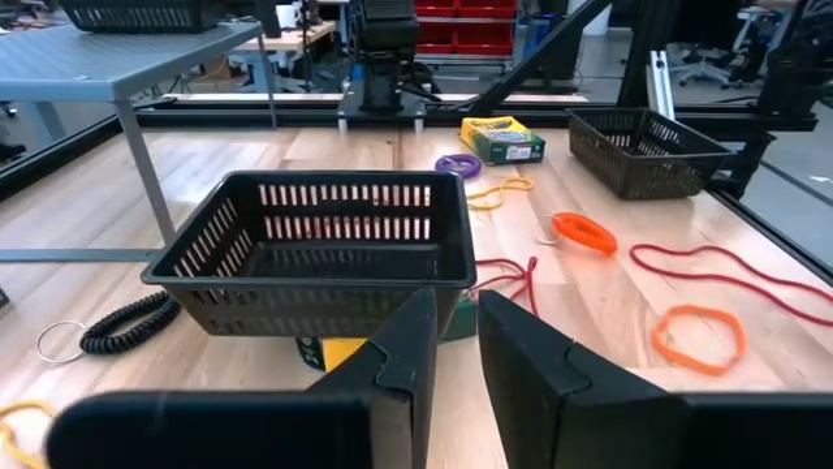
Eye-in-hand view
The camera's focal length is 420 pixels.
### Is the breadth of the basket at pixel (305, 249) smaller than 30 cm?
yes

